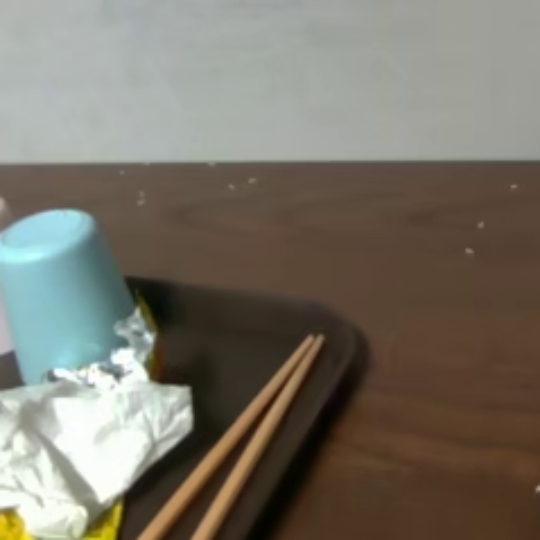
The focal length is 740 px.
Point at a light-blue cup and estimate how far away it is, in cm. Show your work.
Position in the image: (62, 281)
Opposite edges: (6, 306), (122, 277)
Apparent span = √((122 − 6)² + (306 − 277)²) = 120 px
True span ≈ 6.2 cm
Distance from the camera = focal length × true span / apparent span = 740 × 6.2 / 120 = 38.2 cm
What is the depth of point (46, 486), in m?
0.302
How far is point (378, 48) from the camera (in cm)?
58.4
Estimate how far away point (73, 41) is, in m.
0.661
